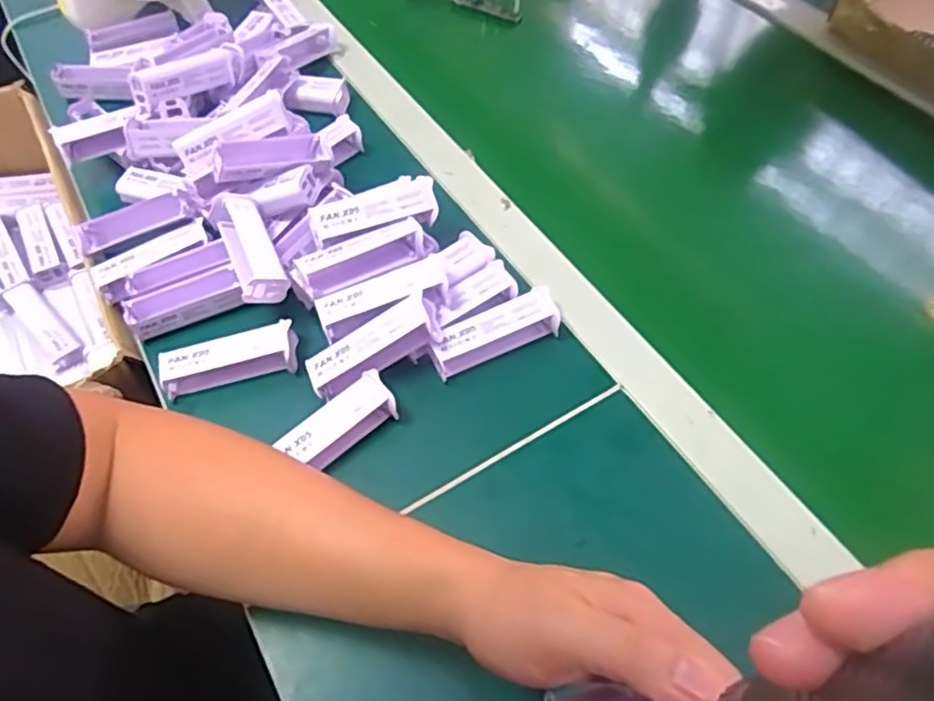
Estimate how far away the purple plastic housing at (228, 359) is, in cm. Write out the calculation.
Edge pixels: (158, 375), (297, 343)
True span: about 10.9 cm
Span in pixels = sqrt((297 - 158)^2 + (375 - 343)^2) = 143 px
Focal length: about 680 px
Distance = focal length * true span / span in pixels = 680 * 10.9 / 143 = 51.8 cm
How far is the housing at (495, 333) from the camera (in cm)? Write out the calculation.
Edge pixels: (431, 358), (557, 306)
True span: about 10.3 cm
Span in pixels = sqrt((557 - 431)^2 + (358 - 306)^2) = 136 px
Distance = focal length * true span / span in pixels = 680 * 10.3 / 136 = 51.5 cm
